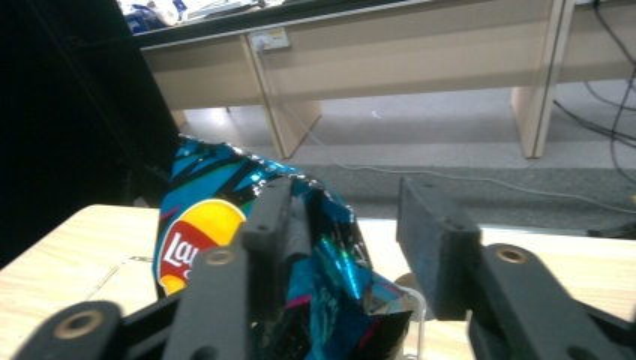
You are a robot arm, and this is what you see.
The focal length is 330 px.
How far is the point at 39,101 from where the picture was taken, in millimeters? 1112 millimeters
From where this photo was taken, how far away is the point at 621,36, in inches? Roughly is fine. 40 inches
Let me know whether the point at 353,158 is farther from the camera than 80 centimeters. yes
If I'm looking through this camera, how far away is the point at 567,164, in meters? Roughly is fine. 1.32 meters
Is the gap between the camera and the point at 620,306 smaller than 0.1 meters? no
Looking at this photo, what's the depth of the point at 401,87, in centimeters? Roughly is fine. 137 centimeters
